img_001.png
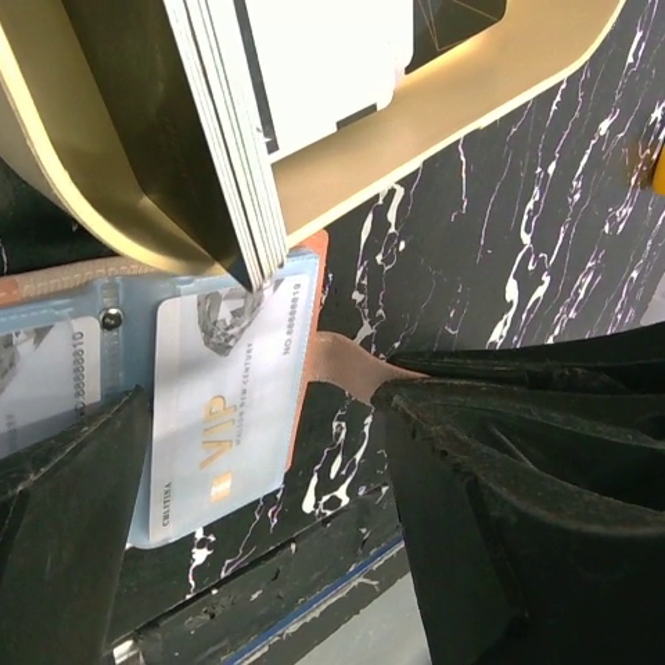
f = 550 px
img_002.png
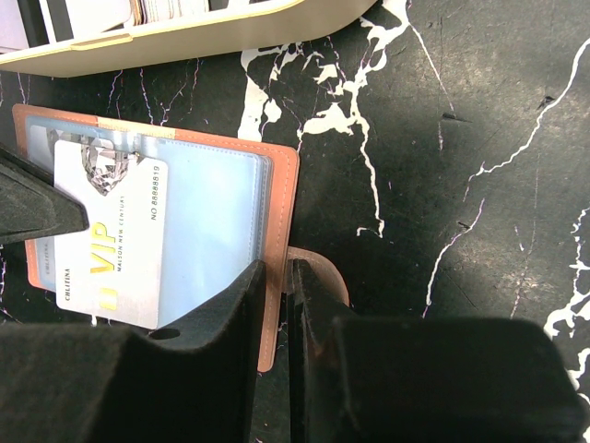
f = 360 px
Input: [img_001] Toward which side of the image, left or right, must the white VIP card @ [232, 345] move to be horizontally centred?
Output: Right
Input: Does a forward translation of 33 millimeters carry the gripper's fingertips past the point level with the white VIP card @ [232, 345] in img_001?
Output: Yes
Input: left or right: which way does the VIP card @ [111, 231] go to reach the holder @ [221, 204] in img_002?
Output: Right
